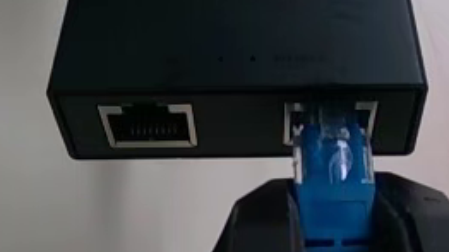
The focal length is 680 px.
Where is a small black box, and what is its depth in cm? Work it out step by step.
Location: (216, 18)
Endpoints: (63, 32), (416, 27)
Size in pixels = sqrt((416 - 63)^2 + (32 - 27)^2) = 353 px
Actual size ≈ 6.1 cm
Depth = focal length * actual size / size in pixels = 680 * 6.1 / 353 = 11.8 cm
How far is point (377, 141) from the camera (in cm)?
11.8
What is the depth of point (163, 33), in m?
0.117
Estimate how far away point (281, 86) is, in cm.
10.8
